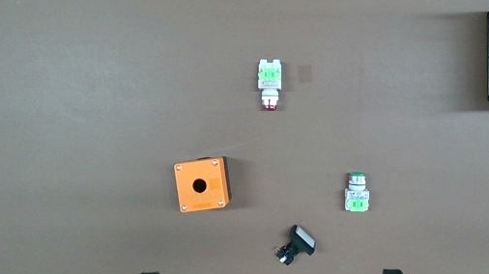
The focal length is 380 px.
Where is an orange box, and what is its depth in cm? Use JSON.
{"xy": [203, 187], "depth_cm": 59.1}
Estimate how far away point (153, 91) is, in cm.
63.8
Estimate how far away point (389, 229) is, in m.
0.65
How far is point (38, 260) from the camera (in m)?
0.64
